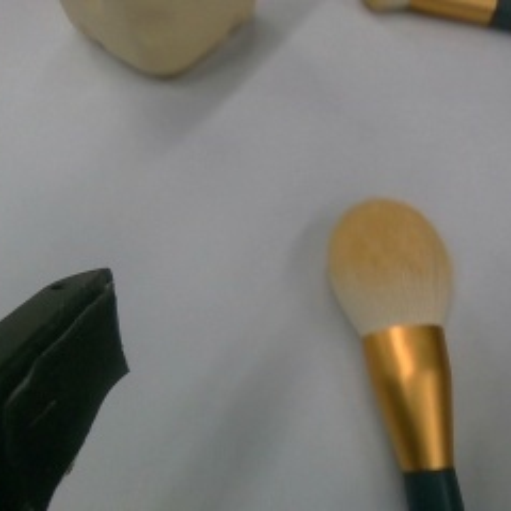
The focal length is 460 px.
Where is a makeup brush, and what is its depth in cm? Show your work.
Location: (388, 258)
Opposite edges: (386, 200), (398, 464)
Span in the image = √((398 - 386)² + (464 - 200)²) = 264 px
Physical span ≈ 9.0 cm
Distance from the camera = focal length · physical span / span in the image = 460 · 9.0 / 264 = 15.7 cm
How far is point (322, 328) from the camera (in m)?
0.180
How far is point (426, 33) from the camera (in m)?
0.255
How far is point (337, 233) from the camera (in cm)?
17.1
